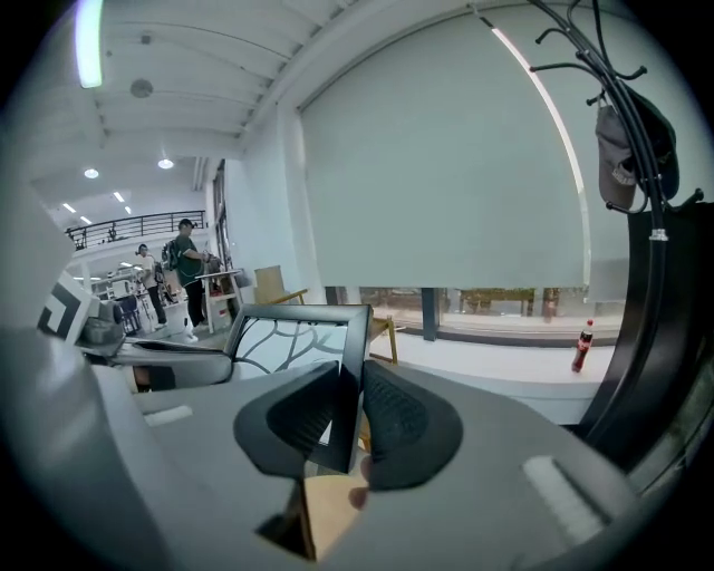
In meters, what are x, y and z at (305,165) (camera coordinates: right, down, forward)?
(-0.413, -0.952, 1.268)

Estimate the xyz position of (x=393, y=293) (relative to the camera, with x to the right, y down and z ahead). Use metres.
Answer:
(0.279, 0.119, 1.163)

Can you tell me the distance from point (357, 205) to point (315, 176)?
509mm

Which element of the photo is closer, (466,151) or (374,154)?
(466,151)

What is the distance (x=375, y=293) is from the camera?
1288mm

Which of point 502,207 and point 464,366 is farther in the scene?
point 464,366

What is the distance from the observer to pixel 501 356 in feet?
2.070

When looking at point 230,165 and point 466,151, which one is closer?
point 466,151

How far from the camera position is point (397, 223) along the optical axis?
2.932 ft

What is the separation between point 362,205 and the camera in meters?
1.012

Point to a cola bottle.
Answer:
(581, 346)

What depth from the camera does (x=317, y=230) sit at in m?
1.317

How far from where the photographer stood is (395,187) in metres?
0.854

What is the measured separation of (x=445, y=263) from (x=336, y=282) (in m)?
0.793

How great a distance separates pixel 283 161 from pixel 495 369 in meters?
1.899

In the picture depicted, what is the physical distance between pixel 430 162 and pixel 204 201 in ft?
24.672

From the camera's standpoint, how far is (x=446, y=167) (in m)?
0.667

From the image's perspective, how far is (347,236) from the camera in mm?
1138
